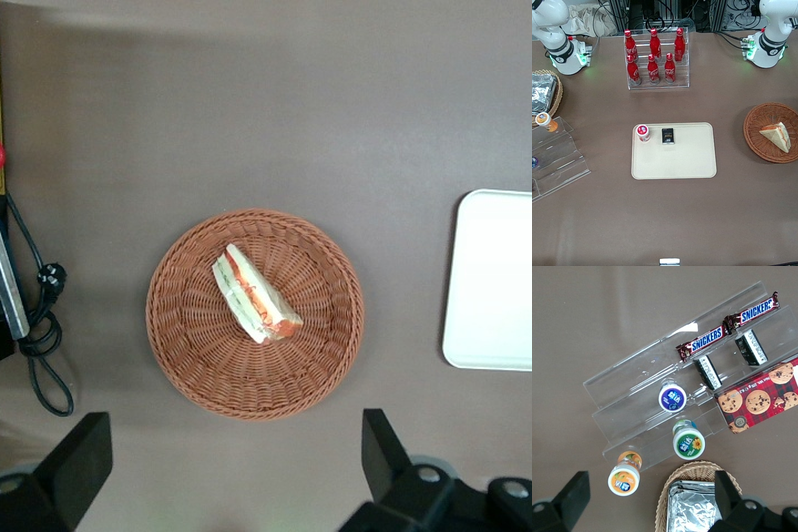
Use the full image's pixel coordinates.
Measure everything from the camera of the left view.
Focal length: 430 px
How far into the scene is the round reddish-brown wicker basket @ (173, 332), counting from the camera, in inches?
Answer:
roughly 24.1in
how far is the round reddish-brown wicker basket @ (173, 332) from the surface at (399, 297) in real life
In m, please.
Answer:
roughly 0.331m
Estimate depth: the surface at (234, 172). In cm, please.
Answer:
roughly 61.1cm
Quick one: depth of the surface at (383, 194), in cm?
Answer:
roughly 60.6cm
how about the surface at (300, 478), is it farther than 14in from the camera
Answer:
yes
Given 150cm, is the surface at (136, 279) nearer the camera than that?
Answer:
yes
